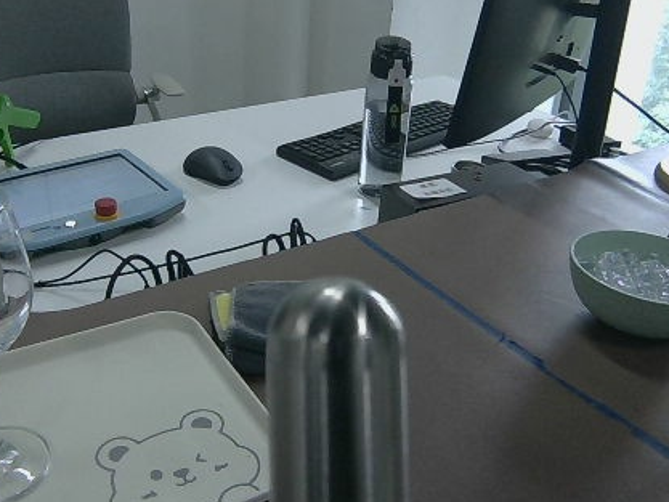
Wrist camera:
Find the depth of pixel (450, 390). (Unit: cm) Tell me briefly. Pixel (450, 390) has a depth from the camera of 60.3 cm.
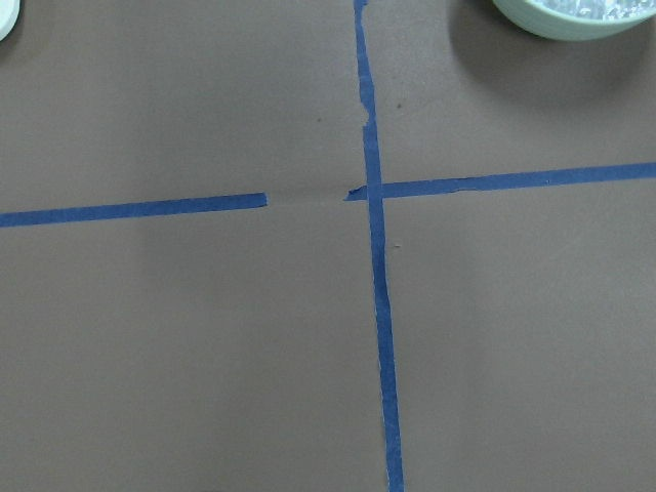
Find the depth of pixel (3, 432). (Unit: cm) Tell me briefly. Pixel (3, 432) has a depth from the camera of 30.7 cm.
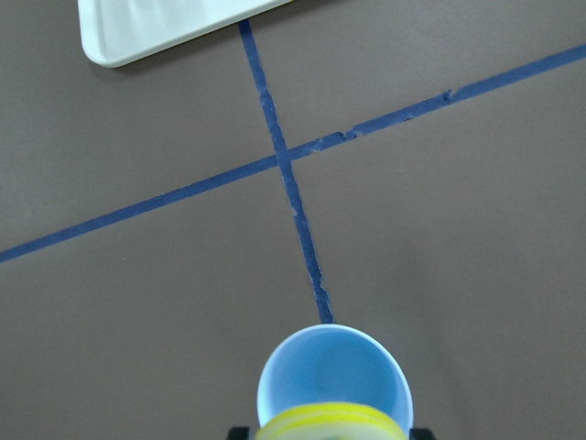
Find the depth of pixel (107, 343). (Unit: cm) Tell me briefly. Pixel (107, 343) has a depth from the camera of 33.8 cm.
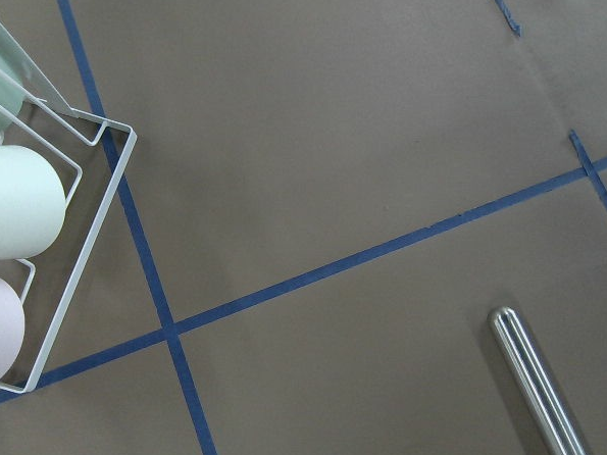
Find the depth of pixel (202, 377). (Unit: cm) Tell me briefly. Pixel (202, 377) has a depth from the camera of 37.2 cm.
